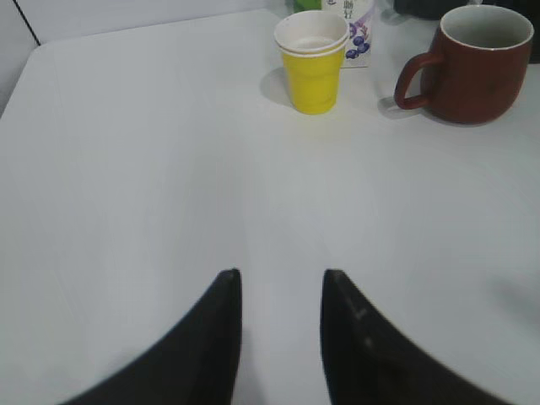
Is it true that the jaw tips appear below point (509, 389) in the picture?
no

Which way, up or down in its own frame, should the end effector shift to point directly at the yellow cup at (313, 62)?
up

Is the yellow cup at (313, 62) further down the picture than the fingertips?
no

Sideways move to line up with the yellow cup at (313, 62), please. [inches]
right: 1.4

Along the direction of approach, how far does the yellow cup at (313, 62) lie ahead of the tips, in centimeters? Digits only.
29.9

